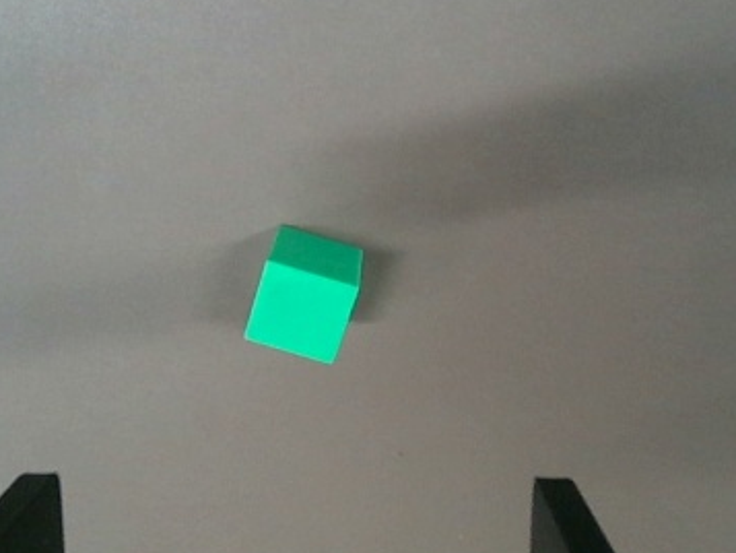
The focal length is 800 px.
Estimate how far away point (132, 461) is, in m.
0.353
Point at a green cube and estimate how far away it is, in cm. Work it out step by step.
Position in the image: (308, 289)
Edges: (289, 352), (324, 238)
Size in the image = √((324 − 289)² + (352 − 238)²) = 119 px
Physical size ≈ 4.5 cm
Depth = focal length × physical size ÷ size in the image = 800 × 4.5 ÷ 119 = 30.3 cm
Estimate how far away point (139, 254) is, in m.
0.318
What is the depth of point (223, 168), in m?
0.303
